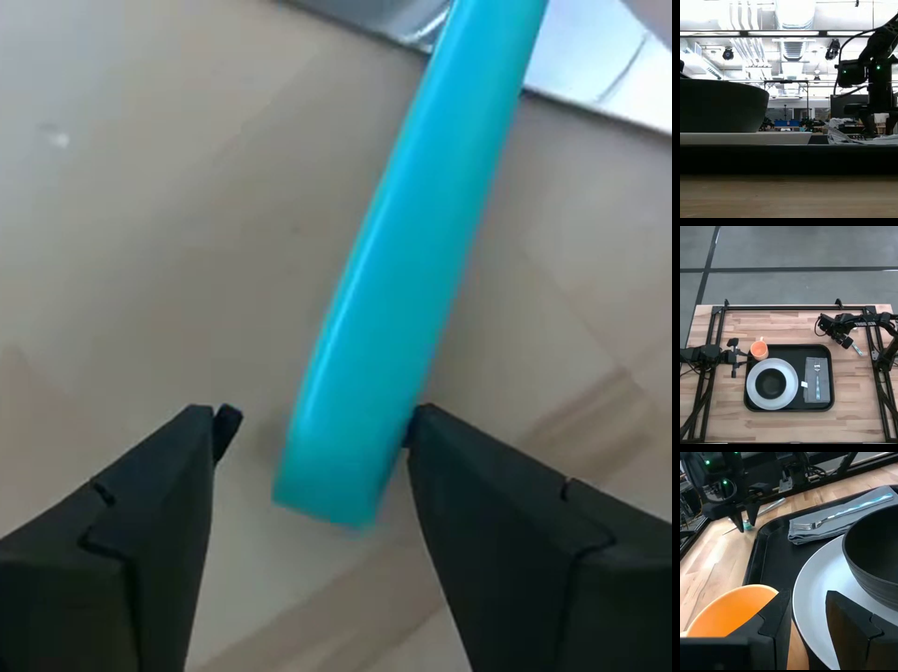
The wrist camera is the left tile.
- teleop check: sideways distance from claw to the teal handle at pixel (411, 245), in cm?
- The left/right gap between the gripper fingers and the teal handle at pixel (411, 245) measures 1.3 cm to the right.
